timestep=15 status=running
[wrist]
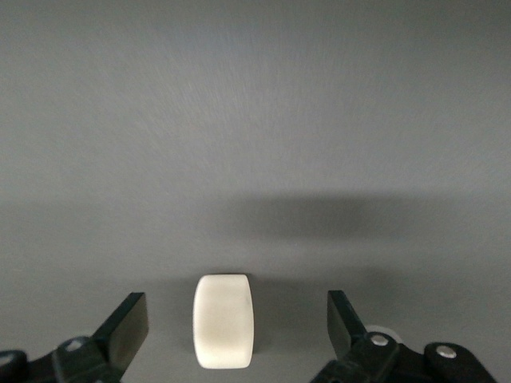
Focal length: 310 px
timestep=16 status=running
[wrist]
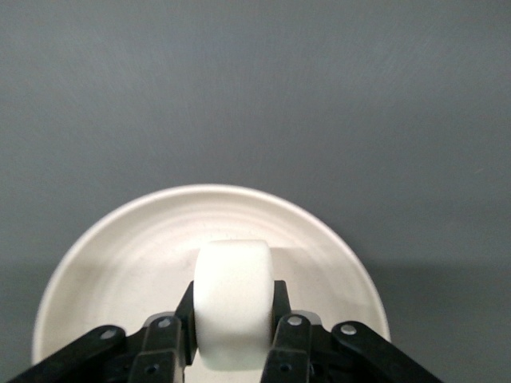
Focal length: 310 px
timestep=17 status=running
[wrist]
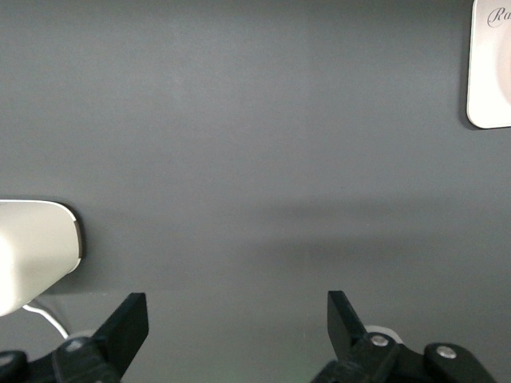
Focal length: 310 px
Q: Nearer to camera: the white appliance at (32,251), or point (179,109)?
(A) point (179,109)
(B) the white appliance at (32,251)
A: (B)
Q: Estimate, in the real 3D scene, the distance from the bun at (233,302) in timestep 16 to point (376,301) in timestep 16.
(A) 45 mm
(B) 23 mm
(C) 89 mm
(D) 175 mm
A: (C)
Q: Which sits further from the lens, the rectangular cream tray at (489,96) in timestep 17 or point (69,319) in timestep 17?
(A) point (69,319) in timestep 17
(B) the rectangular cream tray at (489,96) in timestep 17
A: (A)
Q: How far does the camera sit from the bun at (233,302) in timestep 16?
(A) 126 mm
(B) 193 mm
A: (A)
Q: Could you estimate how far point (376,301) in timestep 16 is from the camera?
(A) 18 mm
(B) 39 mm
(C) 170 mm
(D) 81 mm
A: (C)
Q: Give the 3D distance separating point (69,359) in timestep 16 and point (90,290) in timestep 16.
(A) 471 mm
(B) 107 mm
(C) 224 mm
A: (B)
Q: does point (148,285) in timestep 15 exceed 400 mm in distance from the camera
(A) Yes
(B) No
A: (B)
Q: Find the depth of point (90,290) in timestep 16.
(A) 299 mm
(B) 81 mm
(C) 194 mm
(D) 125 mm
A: (C)
